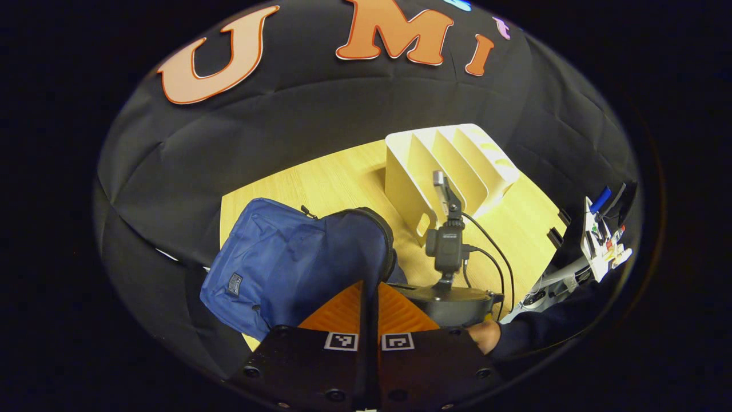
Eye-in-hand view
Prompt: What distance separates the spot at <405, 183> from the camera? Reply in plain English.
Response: Close to 37.4 cm.

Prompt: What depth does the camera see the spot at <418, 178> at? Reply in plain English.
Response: Around 46.3 cm.

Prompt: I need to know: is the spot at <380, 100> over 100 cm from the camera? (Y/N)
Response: N.

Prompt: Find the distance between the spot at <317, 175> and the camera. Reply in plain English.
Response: Close to 55.5 cm.

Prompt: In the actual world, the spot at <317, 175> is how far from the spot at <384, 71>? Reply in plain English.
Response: That's roughly 42.0 cm.

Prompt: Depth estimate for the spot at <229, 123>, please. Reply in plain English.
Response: Estimated at 31.5 cm.

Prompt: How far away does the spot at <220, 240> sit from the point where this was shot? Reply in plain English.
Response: That's 40.7 cm.

